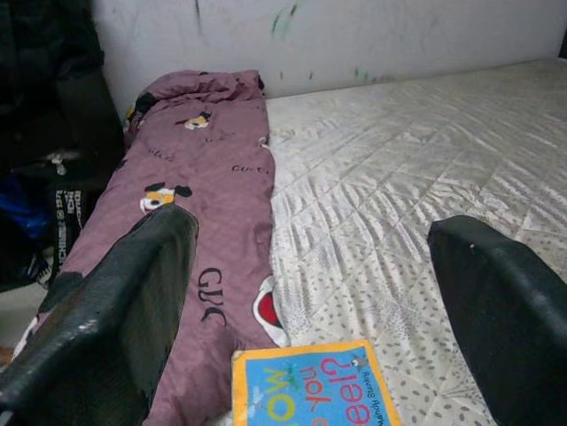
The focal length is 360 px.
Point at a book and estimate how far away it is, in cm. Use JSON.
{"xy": [317, 385], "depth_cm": 43.9}
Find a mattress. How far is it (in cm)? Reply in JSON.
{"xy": [378, 161], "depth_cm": 91.5}
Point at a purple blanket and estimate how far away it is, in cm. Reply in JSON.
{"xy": [199, 157], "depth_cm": 99.5}
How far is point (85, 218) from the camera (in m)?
1.141
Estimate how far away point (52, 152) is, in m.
1.123
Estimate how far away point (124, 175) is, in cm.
95.8
